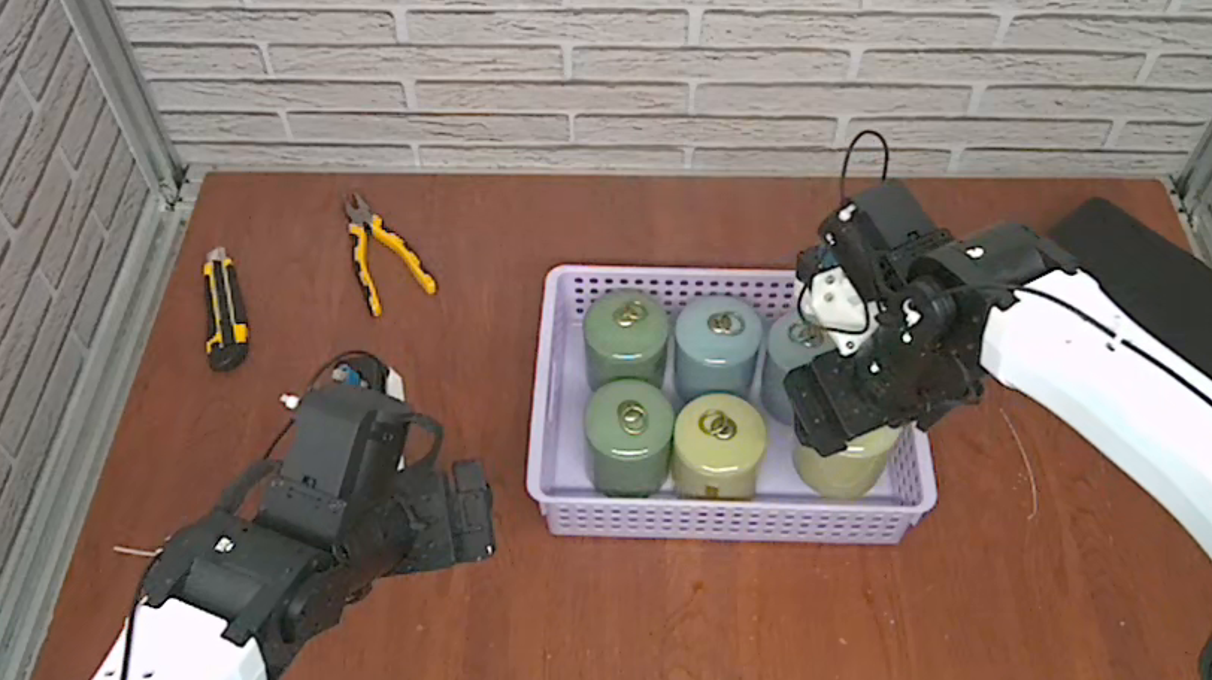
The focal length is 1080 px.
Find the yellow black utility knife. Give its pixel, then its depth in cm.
(227, 339), 106.8 cm
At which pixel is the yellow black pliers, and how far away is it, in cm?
(364, 224), 116.4 cm
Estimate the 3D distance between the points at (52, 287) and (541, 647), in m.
0.581
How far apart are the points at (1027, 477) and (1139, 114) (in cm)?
46.3
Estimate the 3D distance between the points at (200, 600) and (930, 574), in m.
0.633
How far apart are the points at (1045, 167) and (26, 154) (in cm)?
107.2
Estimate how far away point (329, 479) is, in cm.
59.5
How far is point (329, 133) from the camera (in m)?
1.227
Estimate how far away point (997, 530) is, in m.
0.969
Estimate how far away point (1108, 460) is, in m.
0.564
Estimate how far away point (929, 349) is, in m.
0.636
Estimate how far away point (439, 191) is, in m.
1.222
